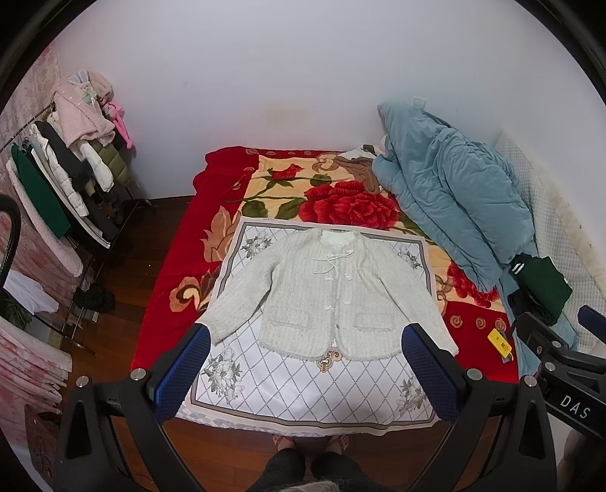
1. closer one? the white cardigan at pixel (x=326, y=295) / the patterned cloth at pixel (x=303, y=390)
The patterned cloth.
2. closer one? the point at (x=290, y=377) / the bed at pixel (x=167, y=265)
The point at (x=290, y=377).
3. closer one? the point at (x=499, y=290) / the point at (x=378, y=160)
The point at (x=499, y=290).
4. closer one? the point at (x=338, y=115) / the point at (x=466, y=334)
The point at (x=466, y=334).
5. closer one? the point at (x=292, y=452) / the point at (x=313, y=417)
The point at (x=313, y=417).
